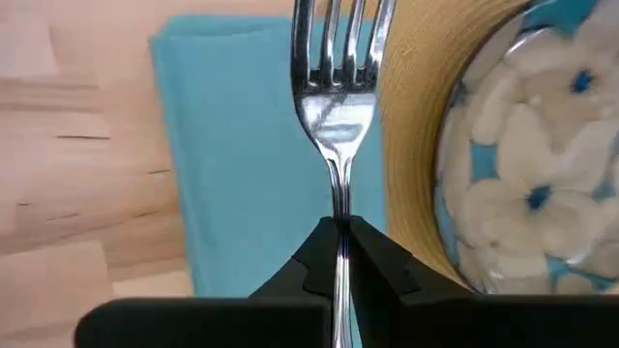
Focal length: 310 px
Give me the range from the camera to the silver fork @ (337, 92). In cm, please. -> 9.8 cm
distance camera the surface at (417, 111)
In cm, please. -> 20.3 cm
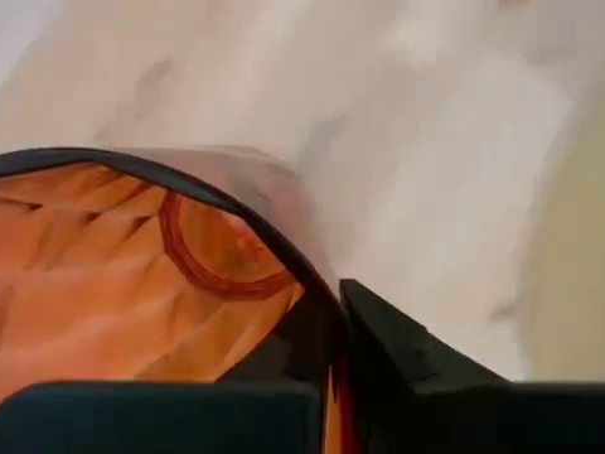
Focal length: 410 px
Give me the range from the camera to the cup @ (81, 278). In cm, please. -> 17.8 cm
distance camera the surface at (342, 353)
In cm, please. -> 9.3 cm
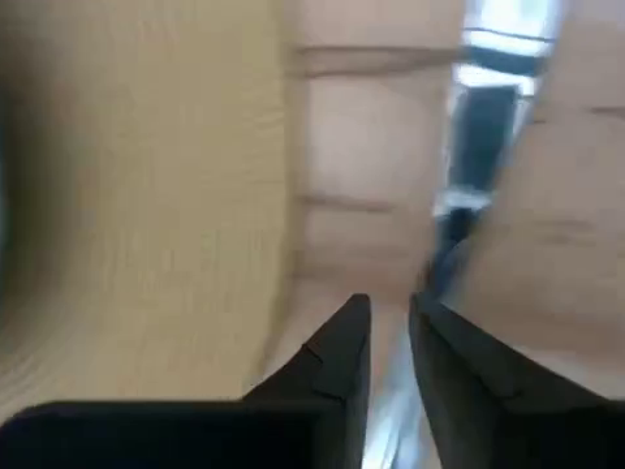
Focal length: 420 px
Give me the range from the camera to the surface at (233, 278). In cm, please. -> 14.6 cm
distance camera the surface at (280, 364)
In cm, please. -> 14.7 cm
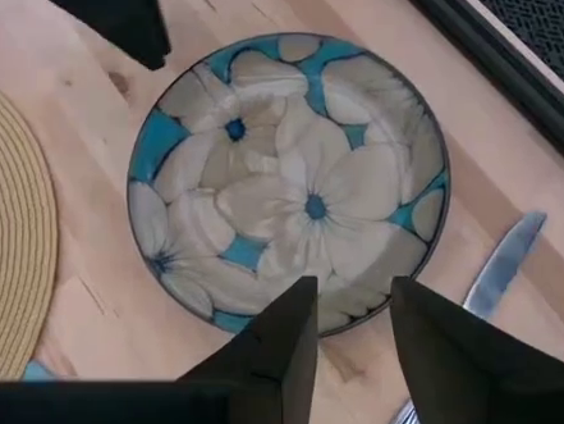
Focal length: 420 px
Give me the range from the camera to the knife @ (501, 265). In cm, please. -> 26.7 cm
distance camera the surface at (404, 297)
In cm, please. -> 9.1 cm
